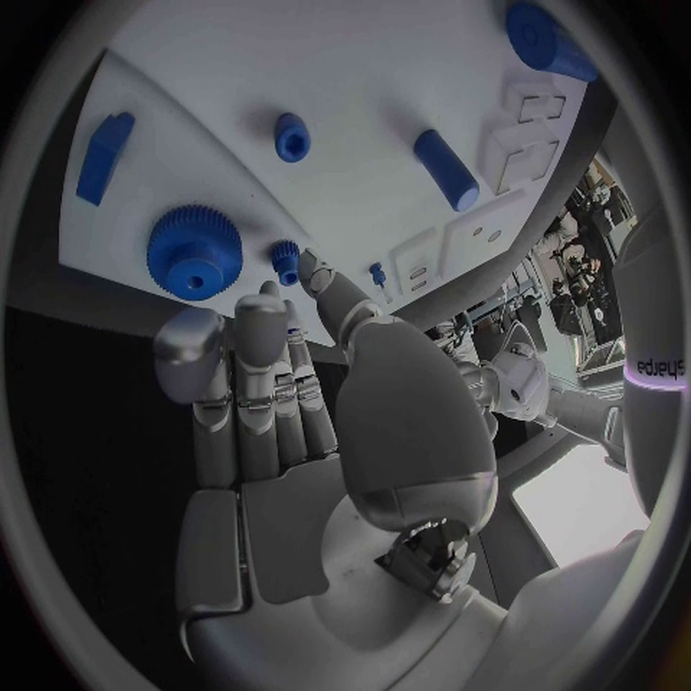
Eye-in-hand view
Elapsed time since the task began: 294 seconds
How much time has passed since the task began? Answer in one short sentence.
294 seconds have passed since the task began.
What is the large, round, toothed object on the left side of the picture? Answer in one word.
Gear
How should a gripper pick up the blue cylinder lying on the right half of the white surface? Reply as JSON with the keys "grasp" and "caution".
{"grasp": "pinch it across its sides near the middle", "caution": "hold it firmly so it does not roll away"}
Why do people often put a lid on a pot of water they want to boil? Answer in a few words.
To trap heat and boil faster
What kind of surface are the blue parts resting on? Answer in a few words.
A white board or tabletop
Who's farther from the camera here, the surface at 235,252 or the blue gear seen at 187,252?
The surface at 235,252.
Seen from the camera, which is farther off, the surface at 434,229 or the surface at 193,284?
The surface at 434,229.
